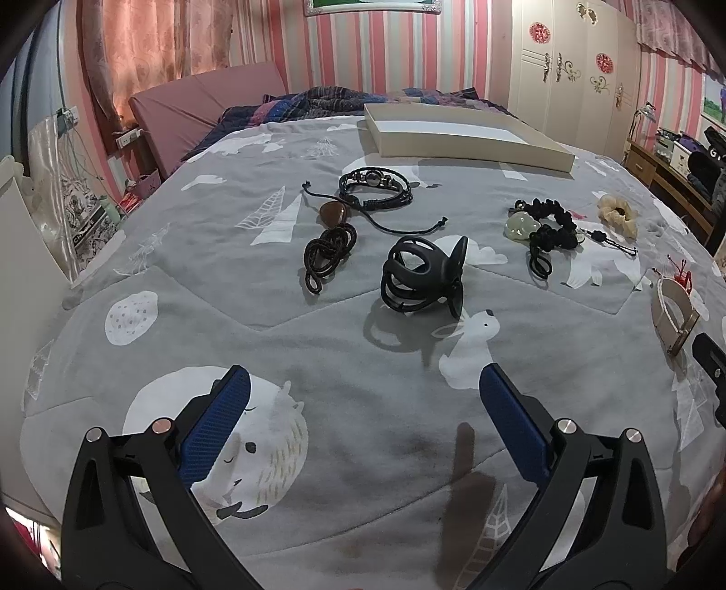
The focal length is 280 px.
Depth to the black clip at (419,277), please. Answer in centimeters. 14.3 centimetres
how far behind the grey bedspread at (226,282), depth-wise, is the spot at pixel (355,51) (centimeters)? 190.9 centimetres
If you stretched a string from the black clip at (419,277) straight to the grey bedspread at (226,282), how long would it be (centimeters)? 13.5 centimetres
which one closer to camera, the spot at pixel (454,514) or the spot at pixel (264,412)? The spot at pixel (454,514)
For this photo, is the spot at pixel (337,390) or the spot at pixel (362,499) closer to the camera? The spot at pixel (362,499)
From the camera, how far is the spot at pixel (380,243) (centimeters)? 21.0 centimetres
